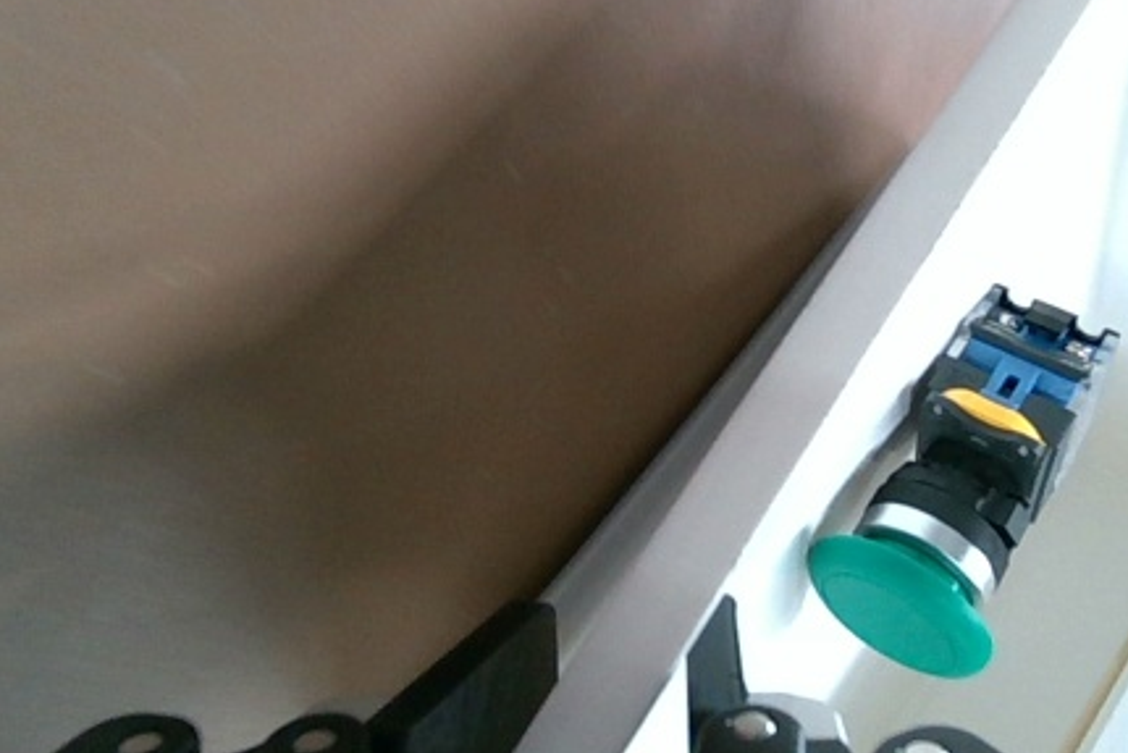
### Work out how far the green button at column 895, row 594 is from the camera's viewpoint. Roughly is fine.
19 centimeters

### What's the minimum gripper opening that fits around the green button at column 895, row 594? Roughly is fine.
3 centimeters

